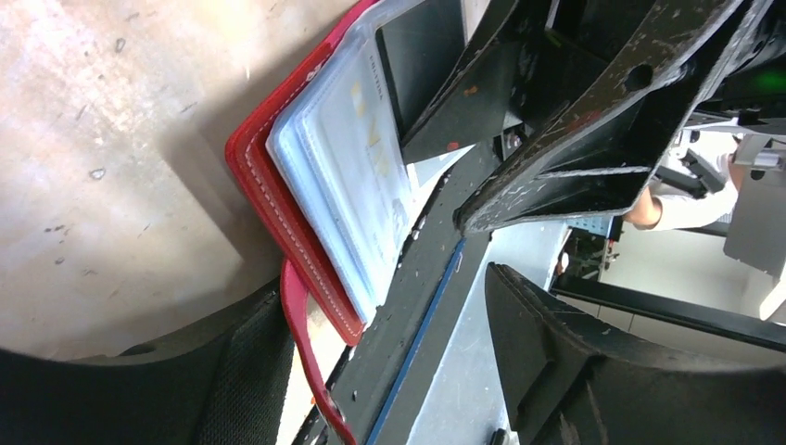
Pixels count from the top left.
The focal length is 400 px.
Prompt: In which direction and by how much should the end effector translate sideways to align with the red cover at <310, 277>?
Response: That's 3.0 centimetres left.

